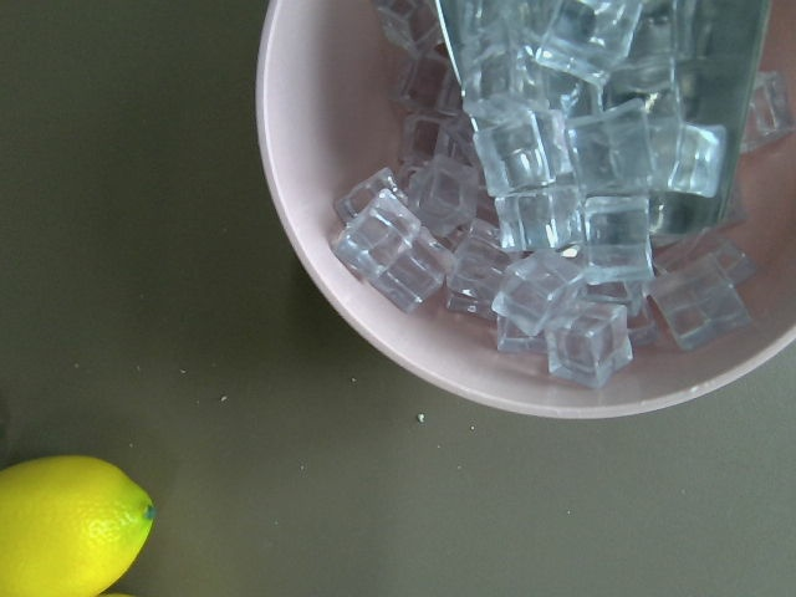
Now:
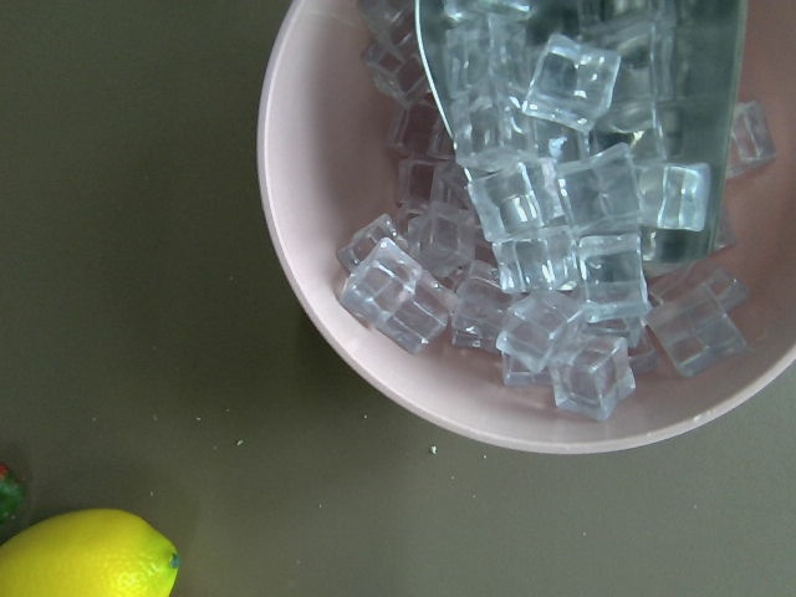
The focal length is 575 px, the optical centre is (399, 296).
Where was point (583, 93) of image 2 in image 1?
[601, 41]
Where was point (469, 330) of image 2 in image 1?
[465, 292]
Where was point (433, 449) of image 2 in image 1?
[420, 417]
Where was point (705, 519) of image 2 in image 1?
[692, 504]
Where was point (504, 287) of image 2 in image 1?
[504, 246]
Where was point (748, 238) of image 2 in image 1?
[758, 214]
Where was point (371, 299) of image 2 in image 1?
[366, 251]
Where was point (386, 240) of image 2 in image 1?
[385, 191]
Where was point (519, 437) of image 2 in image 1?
[509, 398]
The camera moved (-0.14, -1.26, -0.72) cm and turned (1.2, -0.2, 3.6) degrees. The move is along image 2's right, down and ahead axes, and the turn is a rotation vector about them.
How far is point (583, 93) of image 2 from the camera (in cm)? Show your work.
Same point in image 1: (601, 41)
Lens distortion: small
Without the rotation = (601, 41) rotated by (-1.2, 0.2, -3.6) degrees = (585, 43)
Parallax in y = 43 − 93 = -50 px
Pixels from centre = 43 − 296 = -253 px
Depth = (focal length × move down − pixels from centre × move ahead) / parallax = (575 × (-1.26) − (-253) × (-0.72)) / (-50) = (-724.5 − 182.16) / (-50) = -906.66 / (-50) = 18.1 cm
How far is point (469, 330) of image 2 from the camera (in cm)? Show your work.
Same point in image 1: (465, 292)
Lens distortion: small
Without the rotation = (465, 292) rotated by (-1.2, 0.2, -3.6) degrees = (467, 300)
Parallax in y = 300 − 330 = -30 px
Pixels from centre = 300 − 296 = 4 px
Depth = (focal length × move down − pixels from centre × move ahead) / parallax = (575 × (-1.26) − 4 × (-0.72)) / (-30) = (-724.5 − (-2.88)) / (-30) = -721.62 / (-30) = 24.1 cm
